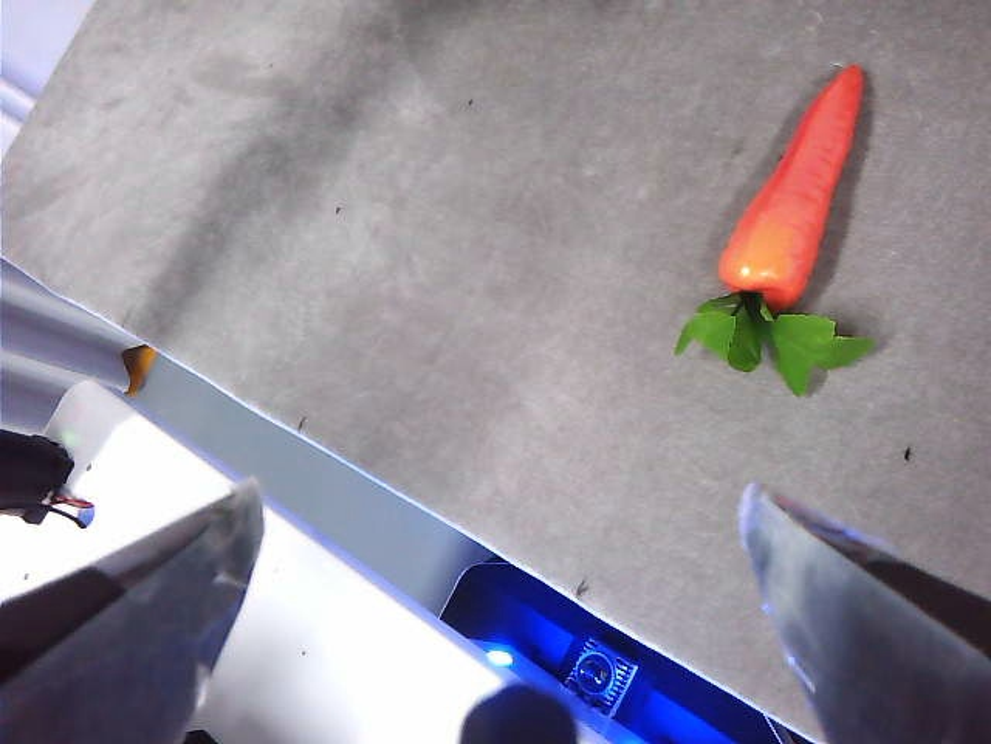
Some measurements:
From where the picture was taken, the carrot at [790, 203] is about 34 cm away.
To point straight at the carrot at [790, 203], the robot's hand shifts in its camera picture up.
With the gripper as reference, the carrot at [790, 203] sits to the right.
